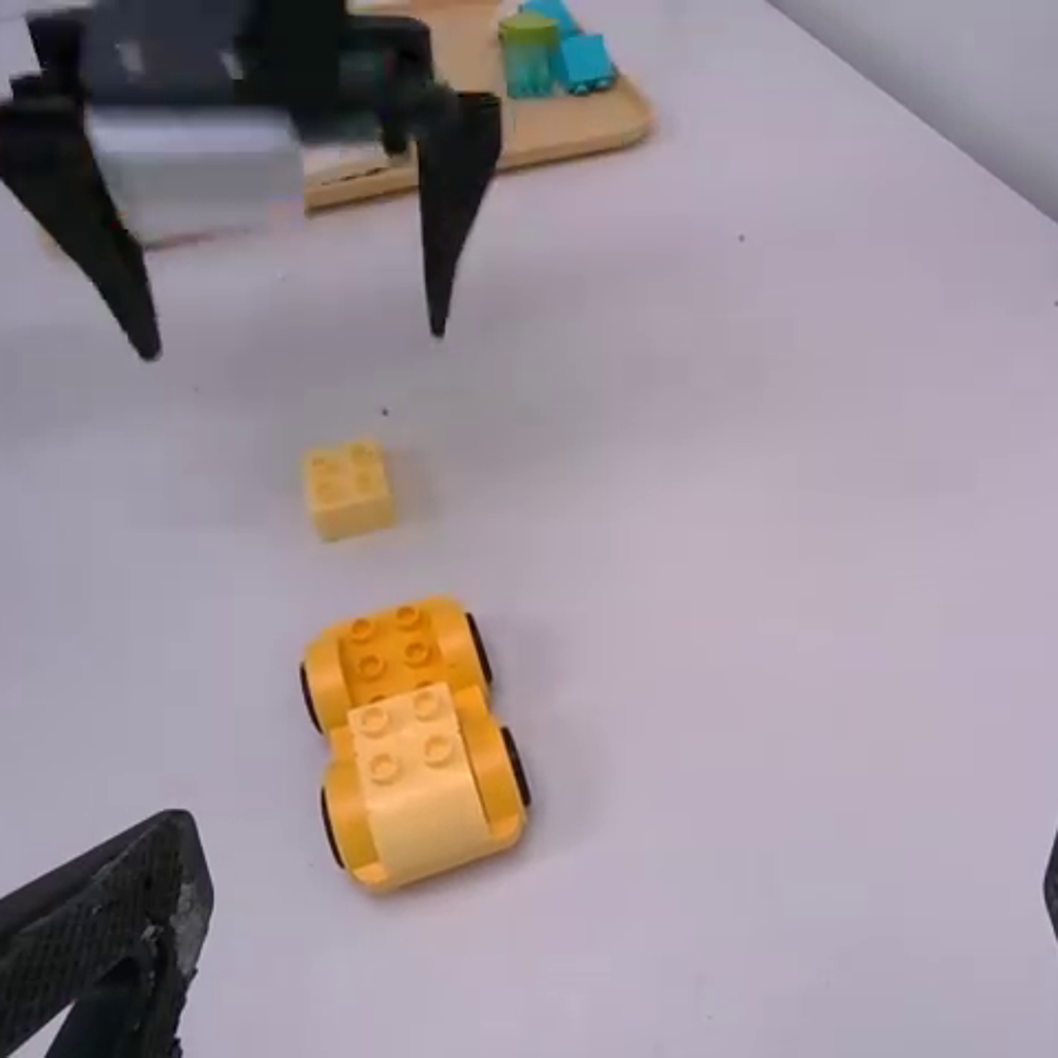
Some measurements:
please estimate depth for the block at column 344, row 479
Roughly 35.1 cm.
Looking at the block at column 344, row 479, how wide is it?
Approximately 3.3 cm.
